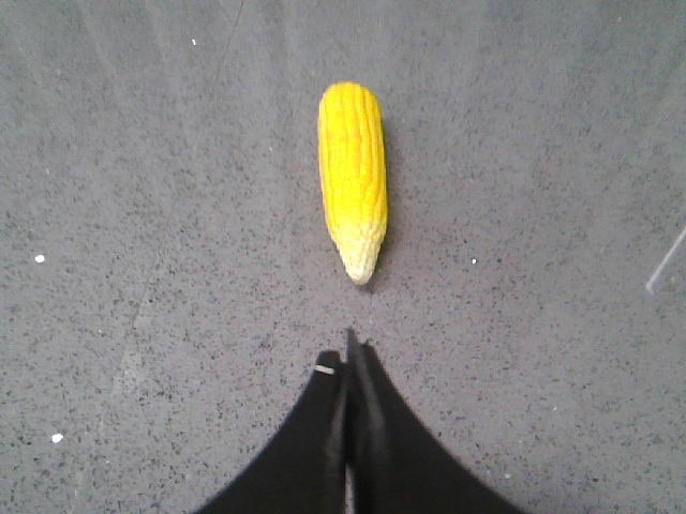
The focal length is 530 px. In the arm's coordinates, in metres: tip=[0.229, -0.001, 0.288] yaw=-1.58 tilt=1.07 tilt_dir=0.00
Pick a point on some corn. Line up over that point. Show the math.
Corn: pixel (351, 133)
Where the gripper would land: below the image
Gap right in the image ≈ 0.001 m
Gap up in the image ≈ 0.260 m
Image right, in the arm's axes = (cos(yaw), sin(yaw)) = (cos(-1.58), sin(-1.58)) = (-0.009, -1.000)
Image up, in the arm's axes = (-sin(yaw), cos(yaw)) = (1.000, -0.009)
Move = gap right × image right + gap up × image up = 0.001 × (-0.009, -1.000) + 0.260 × (1.000, -0.009) = (0.260, -0.003) m
Goal = tip + move = (0.229, -0.001) + (0.260, -0.003) = (0.489, -0.004) m
Length of the move = √(0.260² + (-0.003)²) = 0.260 m
Lined up to begin with (within 0.02 m)? 0.260 ≥ 0.02, so no
